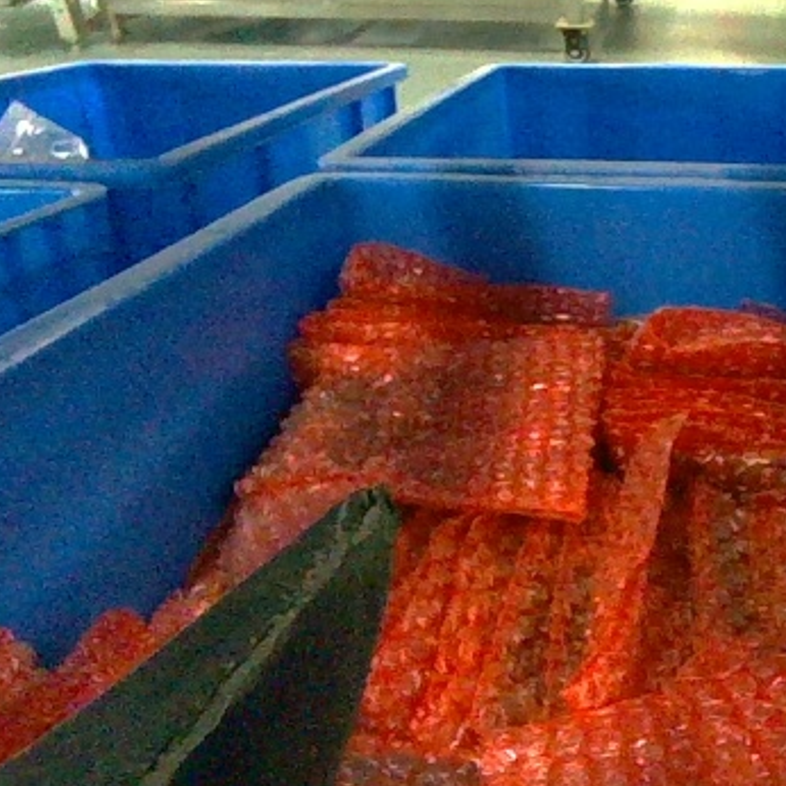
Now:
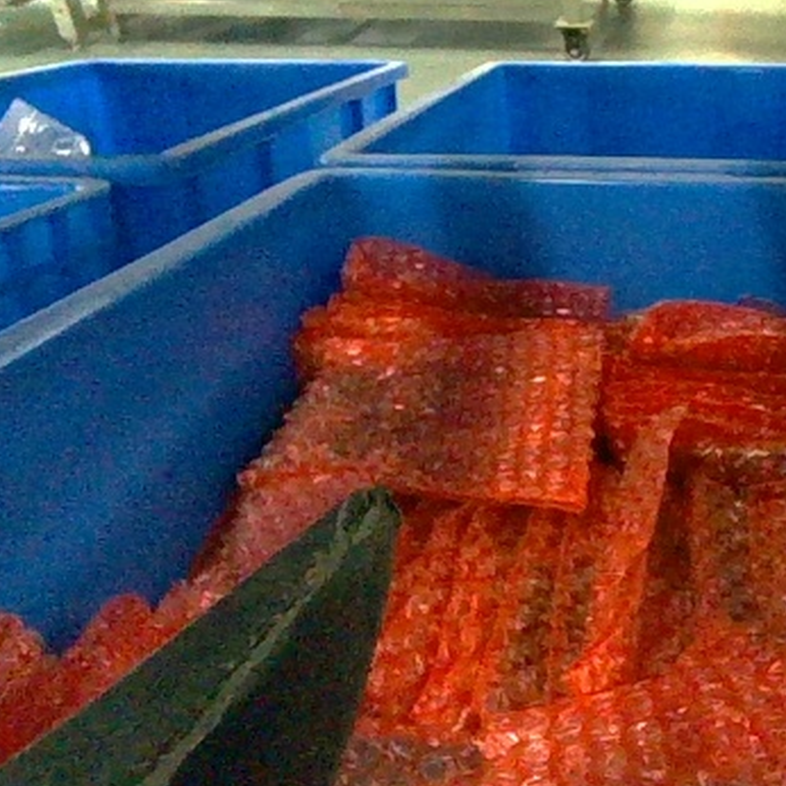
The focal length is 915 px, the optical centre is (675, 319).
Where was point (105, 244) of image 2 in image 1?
[102, 249]
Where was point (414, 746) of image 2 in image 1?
[411, 763]
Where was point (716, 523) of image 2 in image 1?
[717, 532]
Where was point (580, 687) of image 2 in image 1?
[579, 702]
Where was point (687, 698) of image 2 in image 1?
[688, 714]
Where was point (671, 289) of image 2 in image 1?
[672, 295]
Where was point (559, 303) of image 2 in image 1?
[559, 308]
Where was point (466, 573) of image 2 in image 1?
[465, 585]
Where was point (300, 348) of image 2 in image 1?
[298, 354]
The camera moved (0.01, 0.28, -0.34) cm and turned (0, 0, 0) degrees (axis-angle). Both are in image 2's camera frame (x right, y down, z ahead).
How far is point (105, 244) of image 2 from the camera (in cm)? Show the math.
Same point in image 1: (102, 249)
Lens distortion: small
With the camera's turn undone = (102, 249) rotated by (0, 0, 0) degrees = (102, 249)
Shift in y = 249 - 244 = 5 px, too small to triangulate
Estimated depth ~ 47.7 cm
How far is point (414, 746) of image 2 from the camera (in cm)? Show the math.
Same point in image 1: (411, 763)
Lens distortion: small
With the camera's turn undone = (411, 763) rotated by (0, 0, 0) degrees = (411, 763)
Shift in y = 763 - 746 = 17 px
Pixels from centre = 763 - 319 = 444 px
Depth = (focal length * move down - pixels from centre * move ahead) / shift = (915 * 0.28 - 444 * (-0.34)) / 17 = (256.2 - (-150.96)) / 17 = 407.16 / 17 = 24.0 cm
